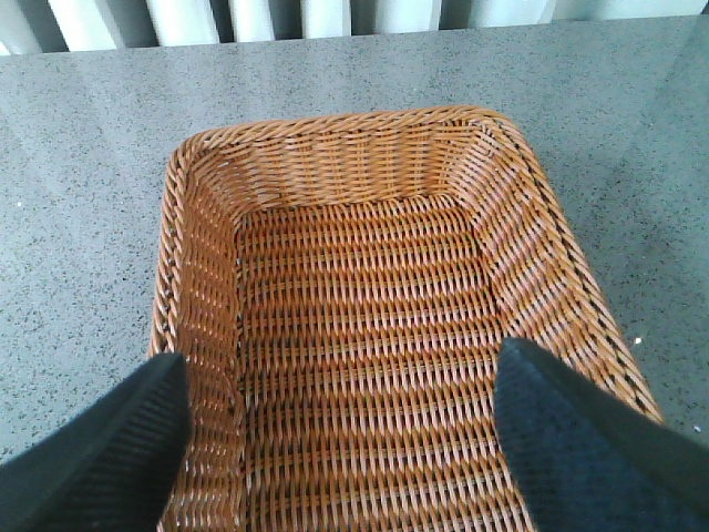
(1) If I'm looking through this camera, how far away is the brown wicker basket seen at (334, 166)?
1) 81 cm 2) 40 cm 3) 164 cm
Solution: 2) 40 cm
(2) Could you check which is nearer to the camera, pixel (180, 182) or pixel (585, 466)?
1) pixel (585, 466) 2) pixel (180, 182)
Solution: 1) pixel (585, 466)
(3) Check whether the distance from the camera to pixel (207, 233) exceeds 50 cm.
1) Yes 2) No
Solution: 2) No
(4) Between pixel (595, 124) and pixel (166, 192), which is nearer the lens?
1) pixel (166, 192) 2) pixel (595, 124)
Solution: 1) pixel (166, 192)
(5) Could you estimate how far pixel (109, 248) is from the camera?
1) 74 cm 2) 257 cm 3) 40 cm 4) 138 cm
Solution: 3) 40 cm
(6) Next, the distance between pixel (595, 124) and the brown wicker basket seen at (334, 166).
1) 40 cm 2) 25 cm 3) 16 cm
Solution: 2) 25 cm
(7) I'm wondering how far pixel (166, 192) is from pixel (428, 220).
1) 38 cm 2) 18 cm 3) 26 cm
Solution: 2) 18 cm
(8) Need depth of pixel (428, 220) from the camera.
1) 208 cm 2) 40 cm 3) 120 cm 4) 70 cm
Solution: 2) 40 cm
